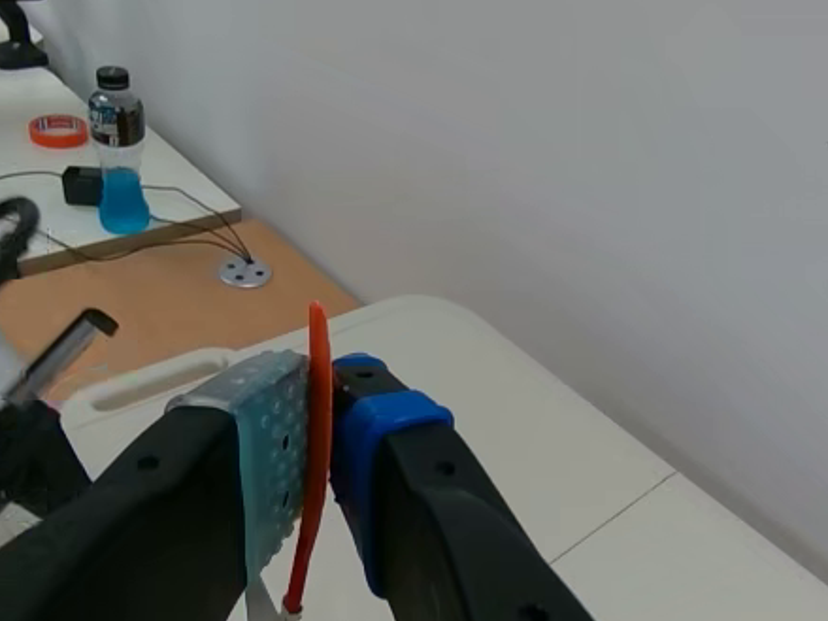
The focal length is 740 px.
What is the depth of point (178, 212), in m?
1.115
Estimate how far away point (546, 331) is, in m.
0.789
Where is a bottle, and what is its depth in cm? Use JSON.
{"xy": [117, 110], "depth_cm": 94.2}
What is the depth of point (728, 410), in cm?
65.3
